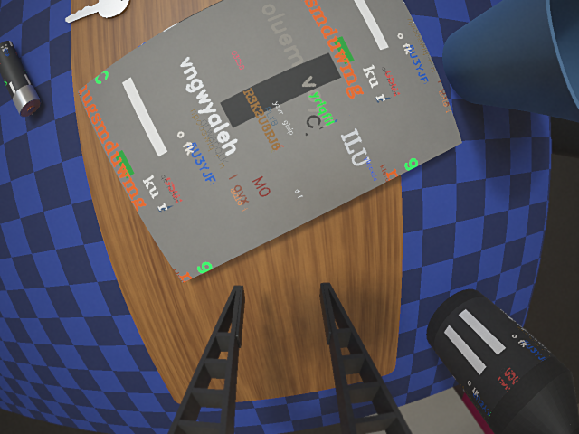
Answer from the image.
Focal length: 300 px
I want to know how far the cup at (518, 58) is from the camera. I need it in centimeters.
9.4 cm

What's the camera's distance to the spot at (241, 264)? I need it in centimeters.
19.1 cm

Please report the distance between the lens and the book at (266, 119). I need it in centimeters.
15.4 cm

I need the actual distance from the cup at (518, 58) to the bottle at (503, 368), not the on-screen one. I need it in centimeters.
17.9 cm

